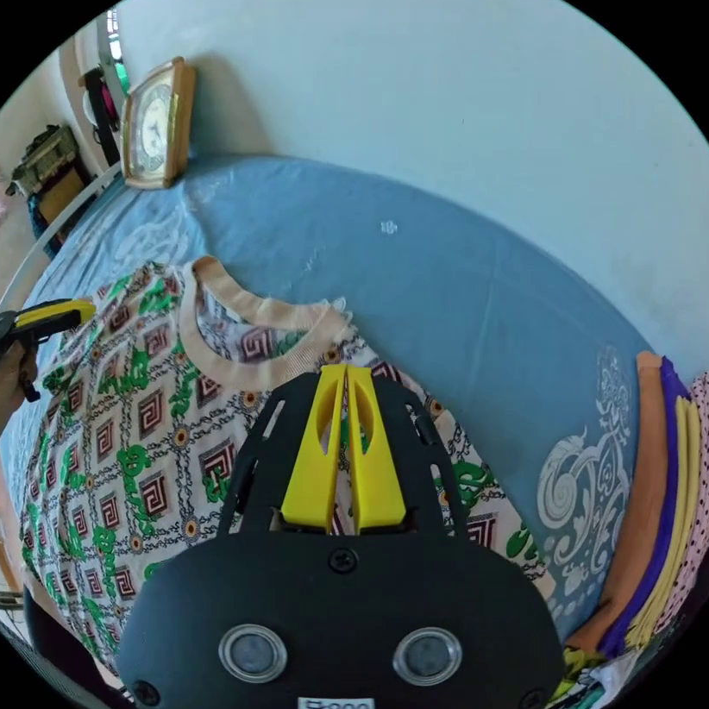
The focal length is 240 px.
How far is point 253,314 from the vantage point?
1.019ft

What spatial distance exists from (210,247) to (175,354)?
0.217 metres

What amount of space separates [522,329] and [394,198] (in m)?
0.337

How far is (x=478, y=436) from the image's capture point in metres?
0.256

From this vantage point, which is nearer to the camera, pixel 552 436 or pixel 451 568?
pixel 451 568

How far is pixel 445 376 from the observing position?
286mm

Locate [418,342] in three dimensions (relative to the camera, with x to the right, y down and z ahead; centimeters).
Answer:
(8.2, -1.6, 30.3)

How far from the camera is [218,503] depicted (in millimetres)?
220

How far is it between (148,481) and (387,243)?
1.644 feet

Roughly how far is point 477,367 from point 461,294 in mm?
114

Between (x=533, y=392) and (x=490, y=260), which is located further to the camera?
(x=490, y=260)

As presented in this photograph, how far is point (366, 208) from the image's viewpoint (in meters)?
0.413

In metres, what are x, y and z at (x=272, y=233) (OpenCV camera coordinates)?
(-0.143, -0.218, 0.389)

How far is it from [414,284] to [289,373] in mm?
215

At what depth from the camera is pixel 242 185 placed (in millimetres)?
474

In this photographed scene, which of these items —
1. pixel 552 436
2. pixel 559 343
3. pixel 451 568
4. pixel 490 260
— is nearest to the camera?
pixel 451 568

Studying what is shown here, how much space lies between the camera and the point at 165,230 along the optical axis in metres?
0.427

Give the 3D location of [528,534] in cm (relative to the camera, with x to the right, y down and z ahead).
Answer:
(22.2, 21.7, 20.3)

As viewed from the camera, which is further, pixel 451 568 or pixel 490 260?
pixel 490 260

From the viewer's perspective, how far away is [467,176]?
1.282 ft

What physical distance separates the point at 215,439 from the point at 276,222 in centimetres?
38.1

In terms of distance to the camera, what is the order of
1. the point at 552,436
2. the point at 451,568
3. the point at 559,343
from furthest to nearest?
the point at 559,343 → the point at 552,436 → the point at 451,568

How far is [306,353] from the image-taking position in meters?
0.288
